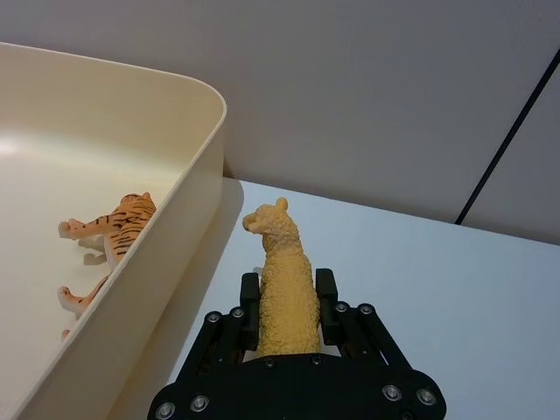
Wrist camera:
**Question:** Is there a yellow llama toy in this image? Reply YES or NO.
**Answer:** YES

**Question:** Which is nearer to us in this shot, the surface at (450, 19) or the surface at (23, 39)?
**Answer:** surface at (450, 19)

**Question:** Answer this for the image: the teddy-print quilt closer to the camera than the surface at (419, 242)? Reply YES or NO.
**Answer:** no teddy-print quilt in this image

